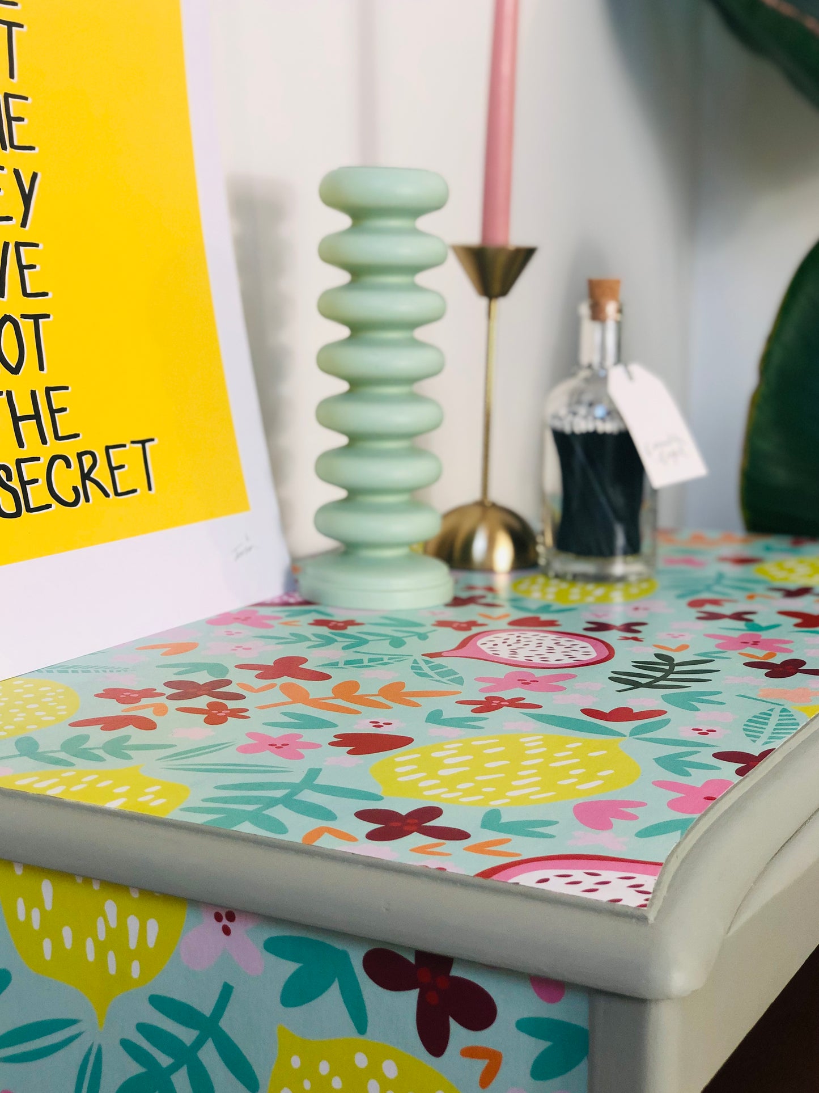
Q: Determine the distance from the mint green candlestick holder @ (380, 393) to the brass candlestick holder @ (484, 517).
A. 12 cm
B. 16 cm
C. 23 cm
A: A.
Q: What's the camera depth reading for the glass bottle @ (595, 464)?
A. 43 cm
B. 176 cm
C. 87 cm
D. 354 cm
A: C.
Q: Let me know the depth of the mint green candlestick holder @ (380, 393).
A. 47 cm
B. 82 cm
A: B.
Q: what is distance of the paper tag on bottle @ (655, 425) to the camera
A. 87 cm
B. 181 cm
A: A.
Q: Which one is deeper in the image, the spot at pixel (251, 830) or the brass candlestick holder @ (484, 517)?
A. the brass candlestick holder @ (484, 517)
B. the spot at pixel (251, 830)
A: A.
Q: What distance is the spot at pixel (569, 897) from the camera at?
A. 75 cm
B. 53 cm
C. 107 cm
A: B.
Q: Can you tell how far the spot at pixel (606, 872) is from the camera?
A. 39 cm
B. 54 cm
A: B.
